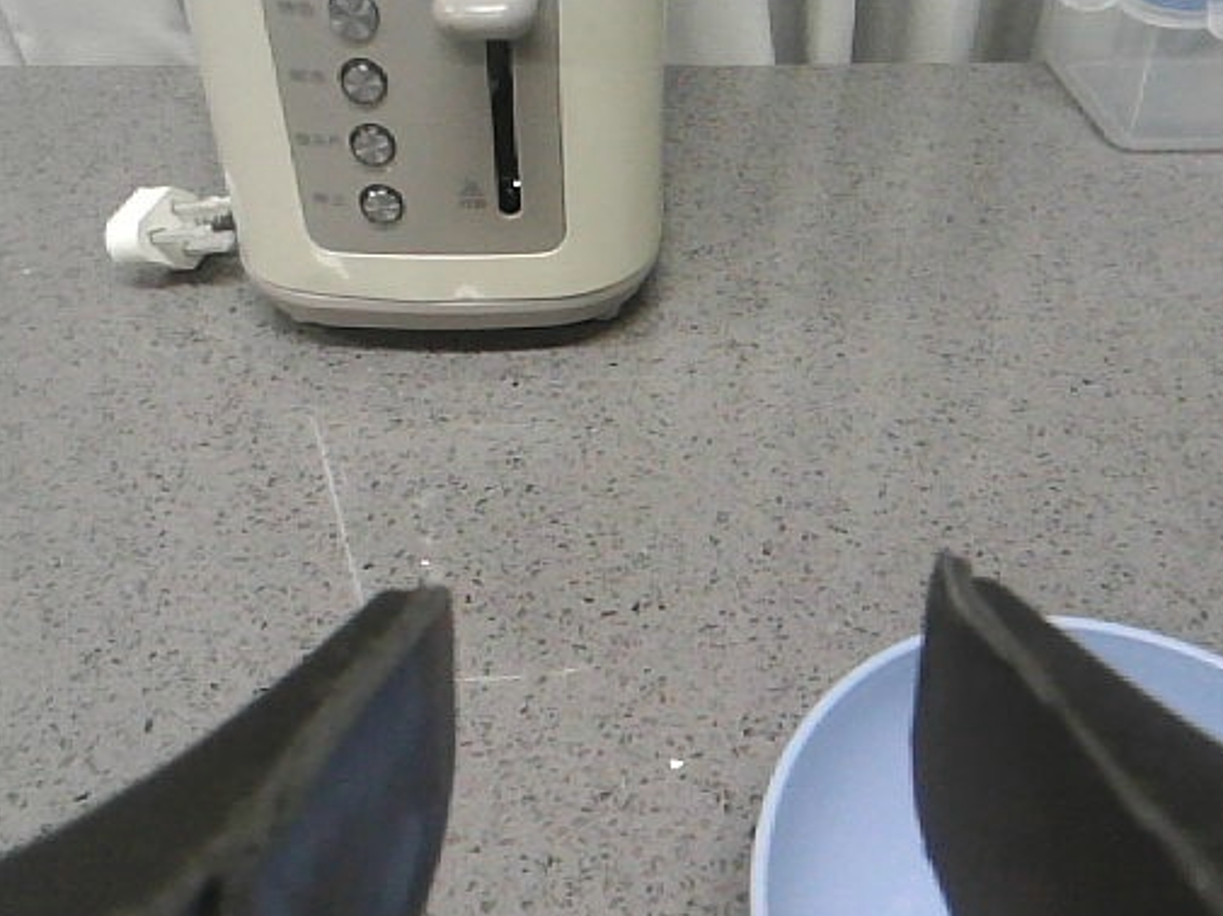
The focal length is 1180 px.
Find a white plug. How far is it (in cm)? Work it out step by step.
Location: (170, 229)
Edge pixels: (166, 266), (175, 186)
Span in the image = sqrt((175 - 166)^2 + (266 - 186)^2) = 81 px
Actual span: about 3.0 cm
Distance = focal length * actual span / span in the image = 1180 * 3.0 / 81 = 43.7 cm
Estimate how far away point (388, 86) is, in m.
0.354
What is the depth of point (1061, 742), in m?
0.087
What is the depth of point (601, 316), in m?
0.429
